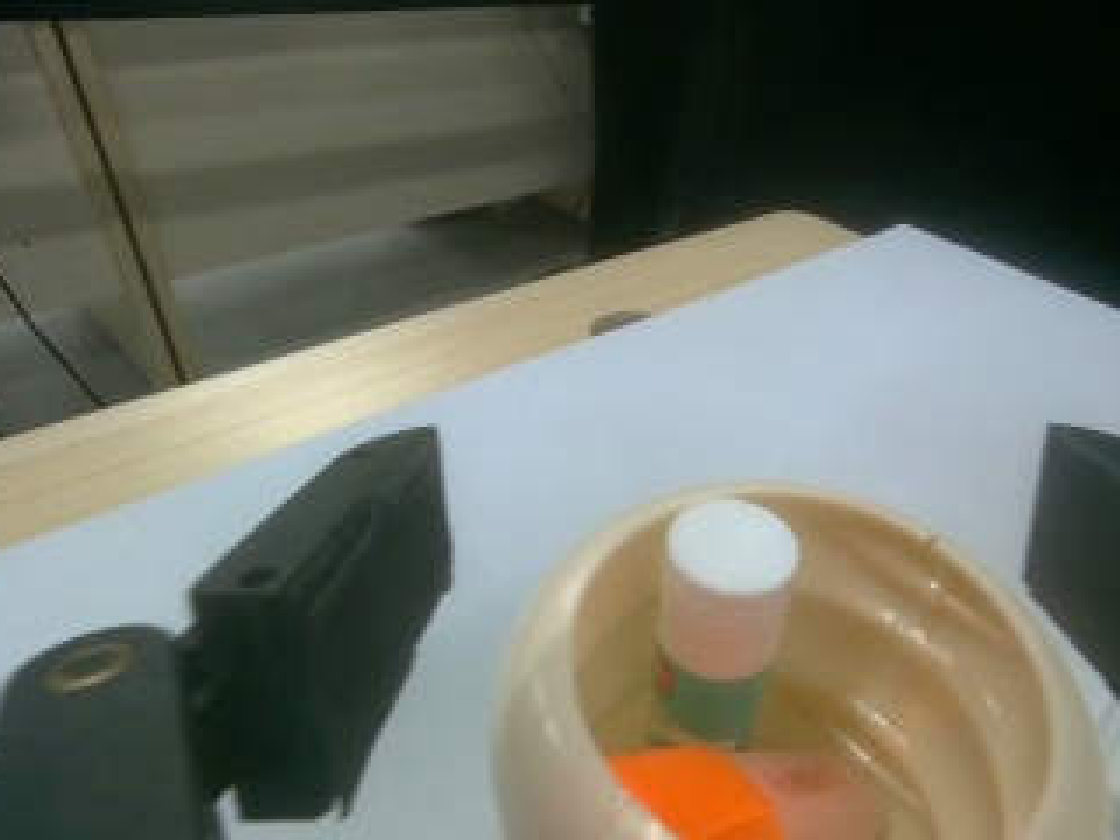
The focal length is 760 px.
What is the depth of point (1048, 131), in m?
0.828
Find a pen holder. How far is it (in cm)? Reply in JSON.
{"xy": [918, 680], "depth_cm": 16.3}
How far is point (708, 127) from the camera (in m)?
1.398
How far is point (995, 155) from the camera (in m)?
0.892
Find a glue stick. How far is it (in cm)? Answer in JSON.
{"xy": [729, 544], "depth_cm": 14.6}
